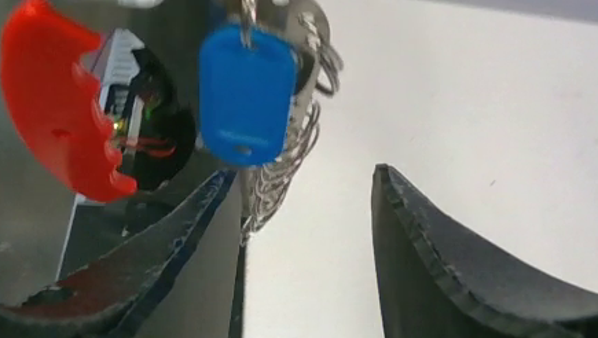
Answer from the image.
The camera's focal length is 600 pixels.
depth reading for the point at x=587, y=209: 666 mm
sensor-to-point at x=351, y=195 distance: 623 mm
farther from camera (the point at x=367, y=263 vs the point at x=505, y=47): the point at x=505, y=47
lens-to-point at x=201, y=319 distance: 95 mm
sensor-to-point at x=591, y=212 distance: 665 mm
